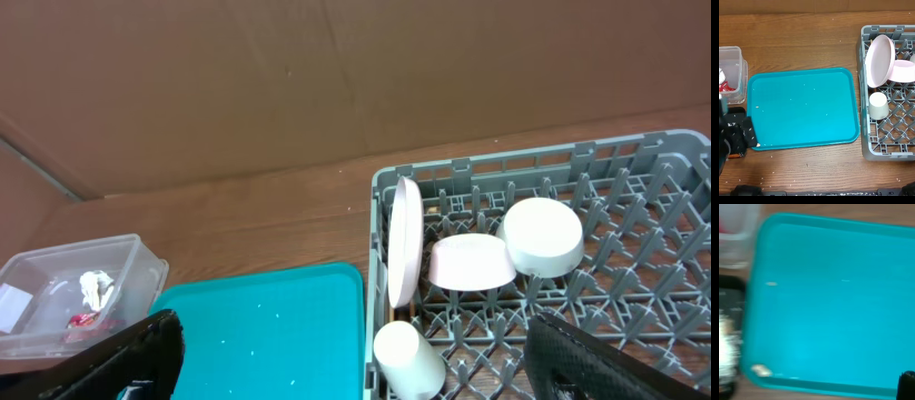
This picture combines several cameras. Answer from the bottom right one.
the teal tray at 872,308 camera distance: 43.9 centimeters.
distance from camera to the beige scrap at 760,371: 37.1 centimeters.
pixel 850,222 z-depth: 46.4 centimeters.
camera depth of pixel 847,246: 46.1 centimeters.
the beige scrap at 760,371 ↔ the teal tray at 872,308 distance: 21.4 centimeters.
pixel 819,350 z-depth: 40.3 centimeters.
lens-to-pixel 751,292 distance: 39.7 centimeters.
